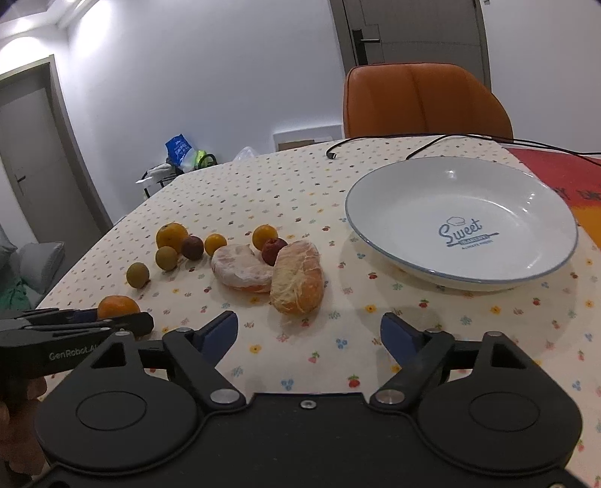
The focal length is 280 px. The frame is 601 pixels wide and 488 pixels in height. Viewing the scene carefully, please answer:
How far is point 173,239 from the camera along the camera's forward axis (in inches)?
11.60

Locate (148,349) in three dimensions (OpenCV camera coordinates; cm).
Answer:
(-5.1, 3.5, 7.9)

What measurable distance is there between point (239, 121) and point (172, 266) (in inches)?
67.47

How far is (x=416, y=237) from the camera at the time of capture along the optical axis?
0.231 m

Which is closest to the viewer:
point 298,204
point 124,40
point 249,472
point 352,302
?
point 249,472

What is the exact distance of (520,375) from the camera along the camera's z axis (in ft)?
0.165

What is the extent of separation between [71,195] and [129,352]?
116.90 inches

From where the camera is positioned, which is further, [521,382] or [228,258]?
[228,258]

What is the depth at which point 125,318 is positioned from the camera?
0.576 ft

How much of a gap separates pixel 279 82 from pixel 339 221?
5.263 feet

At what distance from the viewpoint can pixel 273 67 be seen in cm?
149.0

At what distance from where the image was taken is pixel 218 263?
23.4cm

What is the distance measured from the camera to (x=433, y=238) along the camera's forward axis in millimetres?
224

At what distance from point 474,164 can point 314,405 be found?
31.3cm

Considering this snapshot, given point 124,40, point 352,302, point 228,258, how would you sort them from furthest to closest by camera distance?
point 124,40
point 228,258
point 352,302

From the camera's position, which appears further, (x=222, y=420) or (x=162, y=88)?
(x=162, y=88)

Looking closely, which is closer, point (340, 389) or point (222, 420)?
point (222, 420)

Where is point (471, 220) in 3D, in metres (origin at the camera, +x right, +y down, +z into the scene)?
(0.163, -0.023, 0.232)

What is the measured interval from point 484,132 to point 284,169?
0.542 metres

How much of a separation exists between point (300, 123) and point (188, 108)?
833 mm

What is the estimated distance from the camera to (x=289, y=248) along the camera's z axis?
0.228 meters

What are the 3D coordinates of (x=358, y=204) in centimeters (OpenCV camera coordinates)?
(5.1, -3.5, 24.2)

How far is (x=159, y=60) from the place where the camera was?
1.539 meters
